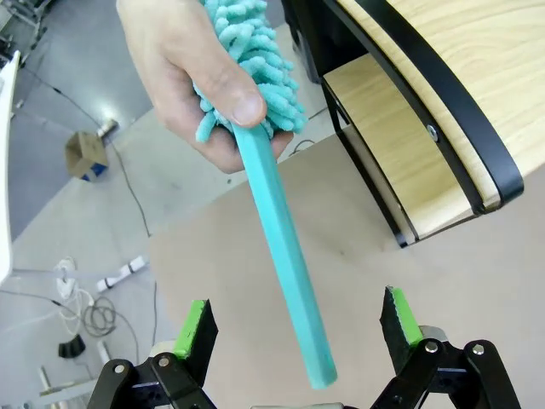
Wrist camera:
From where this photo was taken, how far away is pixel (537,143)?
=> Around 9.1 cm.
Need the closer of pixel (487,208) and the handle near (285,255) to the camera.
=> Pixel (487,208), by the look of it.
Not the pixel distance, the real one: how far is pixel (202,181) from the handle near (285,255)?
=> Somewhere around 147.7 cm.
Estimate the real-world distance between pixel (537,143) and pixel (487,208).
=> 3.7 cm or so.
